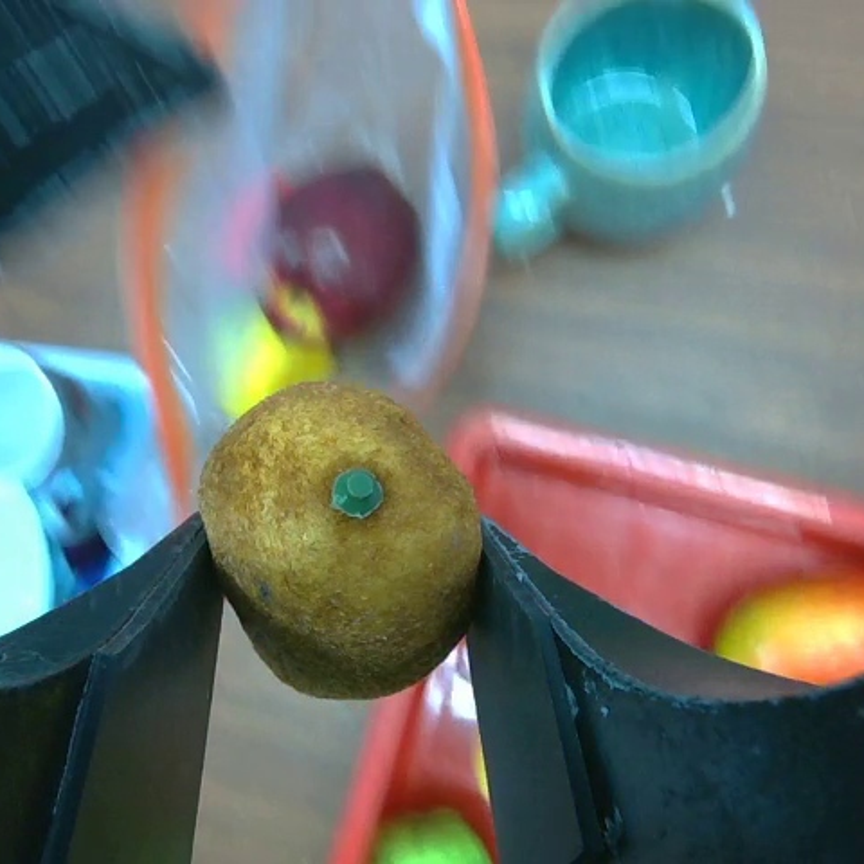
**I need the width of the dark red apple. Give it in cm. Just the number.**
6.4

**Farther one, the dark red apple or the red tray at column 670, row 535?**
red tray

